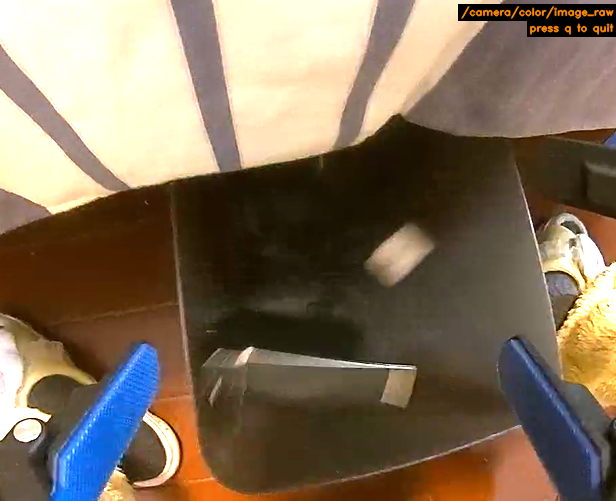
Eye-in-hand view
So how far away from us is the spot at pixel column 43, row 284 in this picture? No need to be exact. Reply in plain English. The depth of the spot at pixel column 43, row 284 is 38 cm.
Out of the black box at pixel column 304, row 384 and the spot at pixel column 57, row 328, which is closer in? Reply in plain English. Comparing the black box at pixel column 304, row 384 with the spot at pixel column 57, row 328, the nearer to the camera is the black box at pixel column 304, row 384.
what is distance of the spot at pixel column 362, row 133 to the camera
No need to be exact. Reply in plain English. From the lens, the spot at pixel column 362, row 133 is about 18 cm away.
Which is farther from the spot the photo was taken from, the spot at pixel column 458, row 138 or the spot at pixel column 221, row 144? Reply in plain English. When the spot at pixel column 458, row 138 and the spot at pixel column 221, row 144 are compared by camera distance, the farther is the spot at pixel column 458, row 138.
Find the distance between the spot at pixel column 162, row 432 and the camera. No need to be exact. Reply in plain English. The z-distance from the camera to the spot at pixel column 162, row 432 is 36 cm.
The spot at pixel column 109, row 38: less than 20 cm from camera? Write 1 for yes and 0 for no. 1
